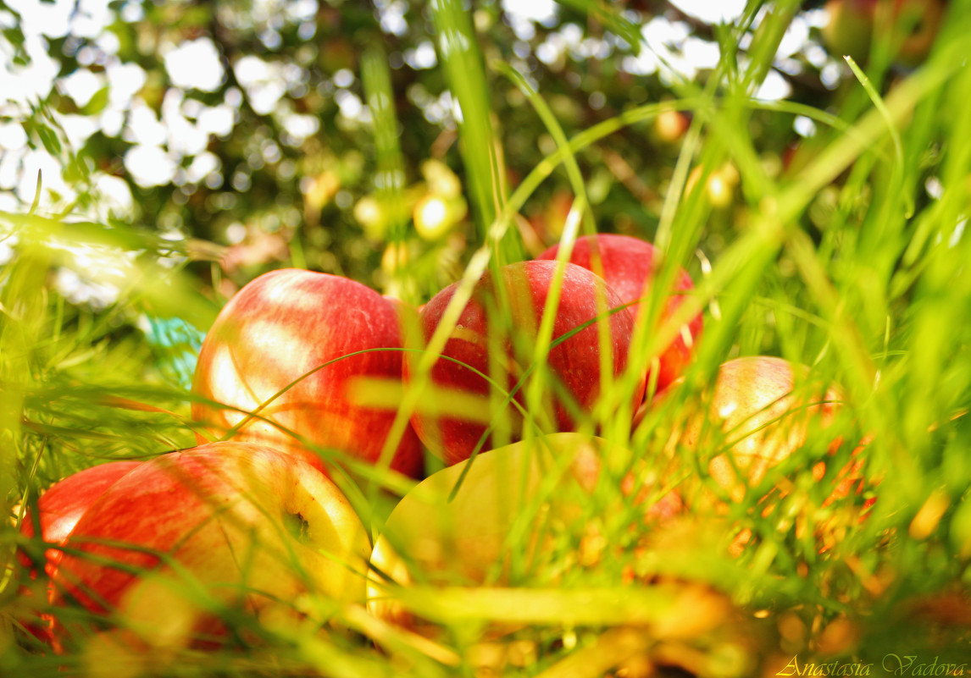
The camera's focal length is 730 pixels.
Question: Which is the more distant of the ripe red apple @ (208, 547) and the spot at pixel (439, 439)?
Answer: spot at pixel (439, 439)

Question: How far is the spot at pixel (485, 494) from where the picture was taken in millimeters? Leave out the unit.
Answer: 177

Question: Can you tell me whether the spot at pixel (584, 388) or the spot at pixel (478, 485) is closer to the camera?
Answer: spot at pixel (478, 485)

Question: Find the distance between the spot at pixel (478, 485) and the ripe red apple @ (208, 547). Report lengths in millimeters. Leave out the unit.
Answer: 65

